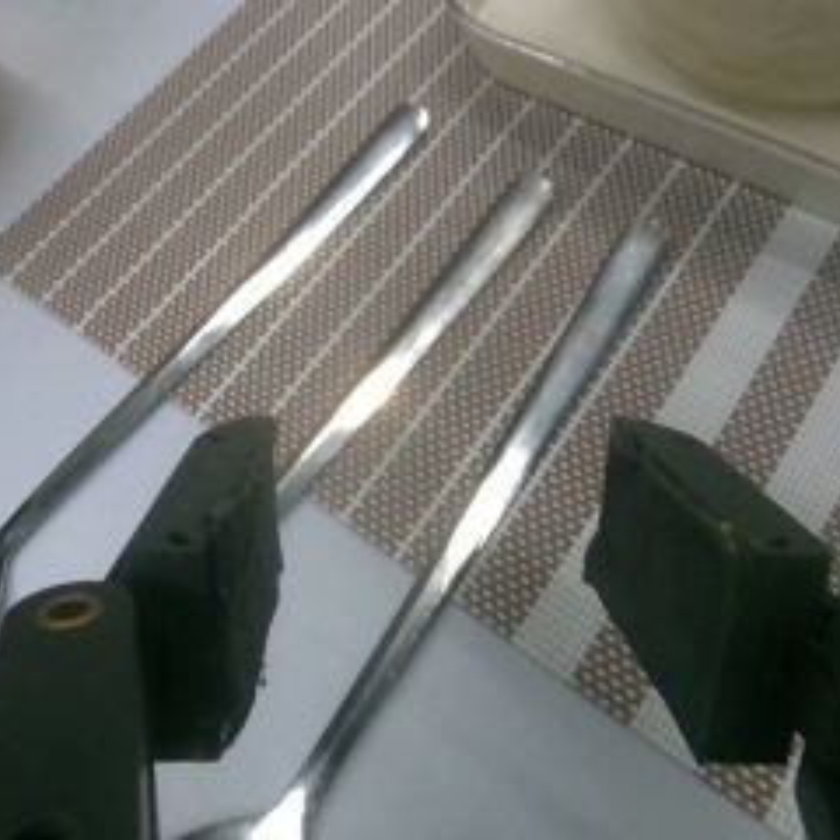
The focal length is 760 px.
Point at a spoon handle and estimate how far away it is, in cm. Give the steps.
Position in the image: (390, 145)
Opposite edges: (7, 546), (422, 110)
Size in the image = sqrt((422 - 7)^2 + (546 - 110)^2) = 602 px
True size ≈ 13.5 cm
Distance = focal length * true size / size in the image = 760 * 13.5 / 602 = 17.0 cm
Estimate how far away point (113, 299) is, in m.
0.173
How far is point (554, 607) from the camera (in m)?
0.133
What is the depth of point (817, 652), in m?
0.070
